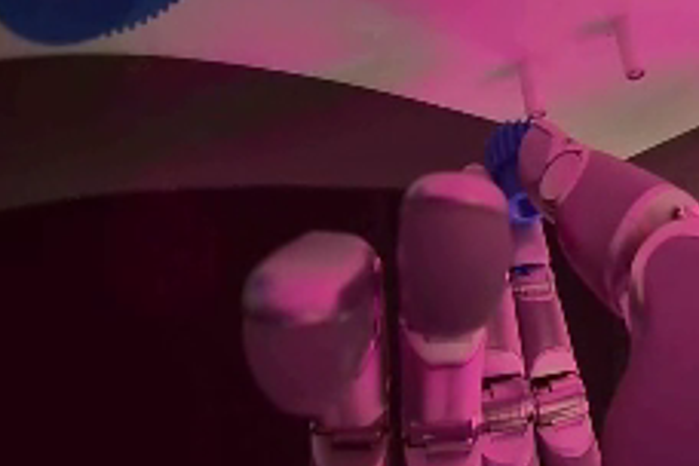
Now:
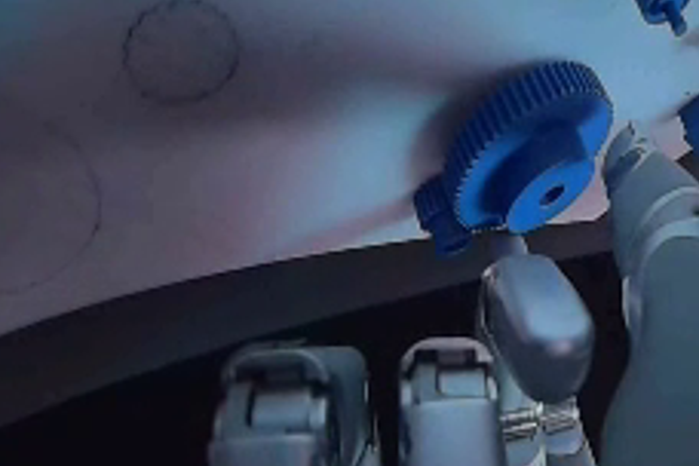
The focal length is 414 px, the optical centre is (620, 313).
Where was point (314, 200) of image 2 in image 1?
[416, 29]
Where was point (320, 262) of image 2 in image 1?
[372, 118]
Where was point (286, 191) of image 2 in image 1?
[399, 4]
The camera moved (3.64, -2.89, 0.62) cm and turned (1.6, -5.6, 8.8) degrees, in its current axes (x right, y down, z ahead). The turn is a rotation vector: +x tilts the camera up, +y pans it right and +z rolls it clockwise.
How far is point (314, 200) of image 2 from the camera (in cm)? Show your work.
In image 1: (416, 29)
Lens distortion: too large to triangulate
Depth ≈ 11.0 cm
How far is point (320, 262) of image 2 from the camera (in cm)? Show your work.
In image 1: (372, 118)
Lens distortion: too large to triangulate
Depth ≈ 16.1 cm
